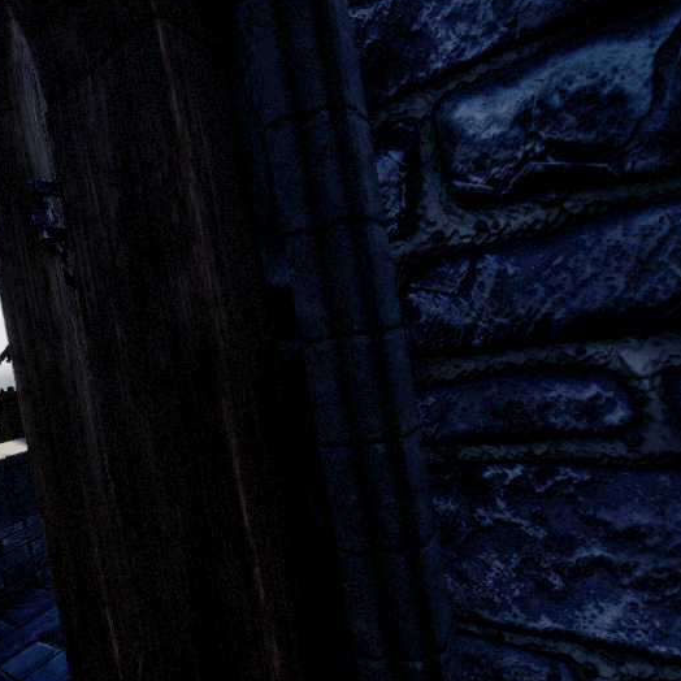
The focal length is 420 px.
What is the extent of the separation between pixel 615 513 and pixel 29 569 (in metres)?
4.05

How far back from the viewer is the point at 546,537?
2.90 ft

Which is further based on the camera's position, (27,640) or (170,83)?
(27,640)

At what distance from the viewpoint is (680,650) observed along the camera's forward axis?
0.80 meters

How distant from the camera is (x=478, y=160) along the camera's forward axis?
0.86 metres

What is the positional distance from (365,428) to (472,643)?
68 centimetres

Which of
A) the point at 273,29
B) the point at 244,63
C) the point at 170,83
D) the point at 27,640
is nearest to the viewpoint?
the point at 170,83

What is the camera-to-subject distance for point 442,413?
0.96m

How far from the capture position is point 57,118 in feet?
2.49

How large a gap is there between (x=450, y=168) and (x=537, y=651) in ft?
3.43

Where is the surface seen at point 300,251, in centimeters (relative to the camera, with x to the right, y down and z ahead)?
(-7, -15, 69)

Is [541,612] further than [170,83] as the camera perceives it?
Yes

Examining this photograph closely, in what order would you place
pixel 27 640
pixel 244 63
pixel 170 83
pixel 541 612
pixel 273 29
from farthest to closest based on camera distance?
pixel 27 640, pixel 541 612, pixel 244 63, pixel 273 29, pixel 170 83

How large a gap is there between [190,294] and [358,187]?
322 mm

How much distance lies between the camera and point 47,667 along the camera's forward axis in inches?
87.8

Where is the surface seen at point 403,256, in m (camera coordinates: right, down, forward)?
(0.14, -0.19, 0.96)

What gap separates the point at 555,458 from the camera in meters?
0.86

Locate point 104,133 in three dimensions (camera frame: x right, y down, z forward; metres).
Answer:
(-0.41, -0.36, 0.70)

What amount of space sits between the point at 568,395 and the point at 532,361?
90mm

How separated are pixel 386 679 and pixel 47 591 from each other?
3498mm

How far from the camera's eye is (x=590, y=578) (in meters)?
0.85

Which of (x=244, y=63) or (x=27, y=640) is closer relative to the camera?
(x=244, y=63)

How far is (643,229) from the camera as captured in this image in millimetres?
756
